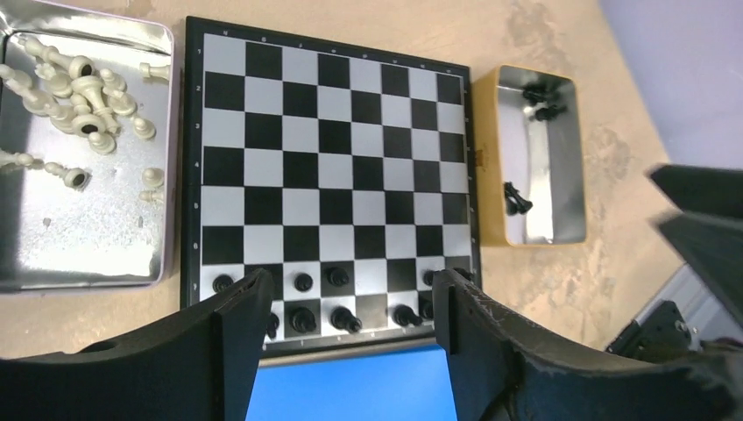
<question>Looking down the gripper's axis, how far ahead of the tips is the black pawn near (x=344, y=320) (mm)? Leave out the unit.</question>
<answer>71</answer>
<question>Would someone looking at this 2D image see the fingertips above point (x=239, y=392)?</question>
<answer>yes</answer>
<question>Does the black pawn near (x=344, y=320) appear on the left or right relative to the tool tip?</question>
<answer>left</answer>
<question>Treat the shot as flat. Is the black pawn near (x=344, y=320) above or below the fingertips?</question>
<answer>below</answer>
